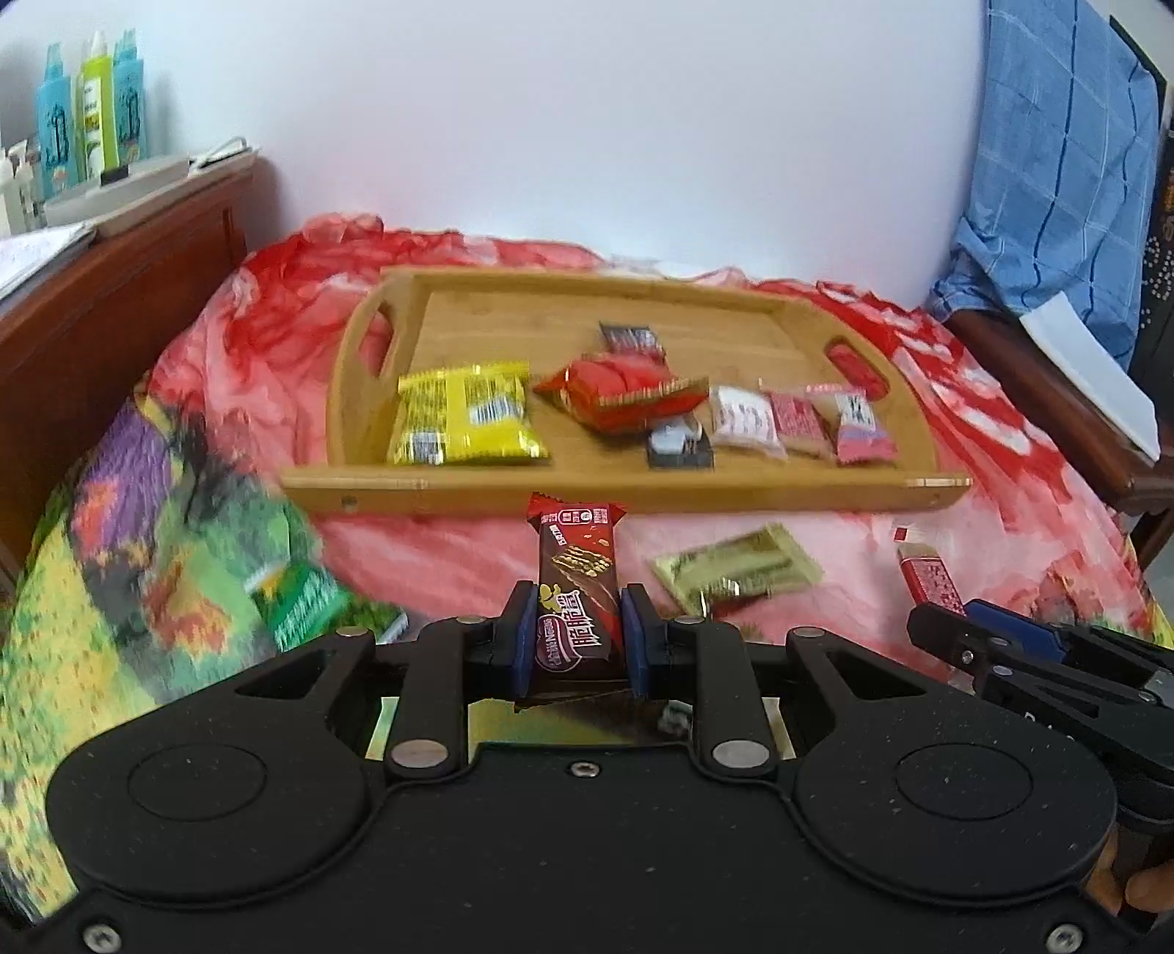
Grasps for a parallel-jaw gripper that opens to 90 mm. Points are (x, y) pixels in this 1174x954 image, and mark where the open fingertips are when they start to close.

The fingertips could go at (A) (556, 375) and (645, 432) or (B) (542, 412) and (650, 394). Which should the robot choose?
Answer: B

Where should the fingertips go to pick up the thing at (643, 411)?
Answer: [[571, 440], [718, 435]]

